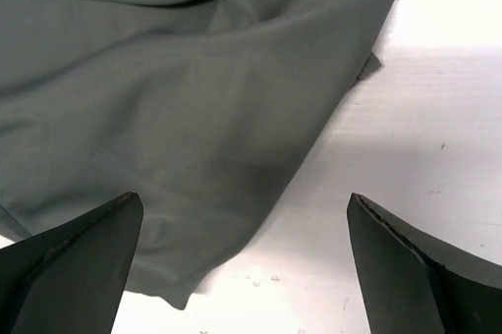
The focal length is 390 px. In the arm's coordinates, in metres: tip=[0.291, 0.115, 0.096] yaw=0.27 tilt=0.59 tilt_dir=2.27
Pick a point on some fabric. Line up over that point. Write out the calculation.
Fabric: pixel (169, 60)
Spot straight below the gripper: (289, 140)
Error right in the image ~ -0.071 m
Error up in the image ~ 0.044 m
Image right, in the arm's axes = (cos(yaw), sin(yaw)) = (cos(0.27), sin(0.27)) = (0.964, 0.267)
Image up, in the arm's axes = (-sin(yaw), cos(yaw)) = (-0.267, 0.964)
Move = error right * image right + error up * image up = -0.071 * (0.964, 0.267) + 0.044 * (-0.267, 0.964) = (-0.080, 0.023) m
New position = tip + move = (0.291, 0.115) + (-0.080, 0.023) = (0.211, 0.138) m
Length of the move = sqrt((-0.080)**2 + 0.023**2) = 0.083 m
Lined up before the move (within 0.02 m)? 0.083 >= 0.02, so no
